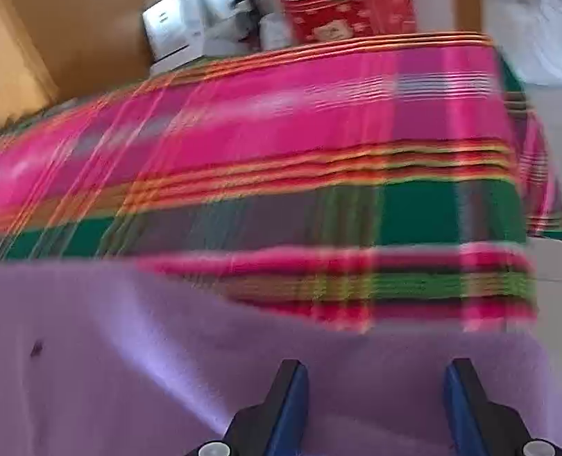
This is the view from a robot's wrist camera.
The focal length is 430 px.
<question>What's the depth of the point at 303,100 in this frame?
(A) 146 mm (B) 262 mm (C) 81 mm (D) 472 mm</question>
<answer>(B)</answer>
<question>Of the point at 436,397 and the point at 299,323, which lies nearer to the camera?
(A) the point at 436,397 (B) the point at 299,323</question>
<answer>(A)</answer>
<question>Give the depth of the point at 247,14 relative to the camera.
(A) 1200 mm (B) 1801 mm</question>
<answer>(A)</answer>
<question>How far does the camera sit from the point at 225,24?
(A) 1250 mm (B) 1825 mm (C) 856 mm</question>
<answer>(A)</answer>
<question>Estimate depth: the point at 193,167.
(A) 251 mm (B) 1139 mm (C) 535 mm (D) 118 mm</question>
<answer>(A)</answer>
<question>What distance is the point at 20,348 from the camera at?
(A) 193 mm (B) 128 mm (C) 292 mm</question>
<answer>(A)</answer>
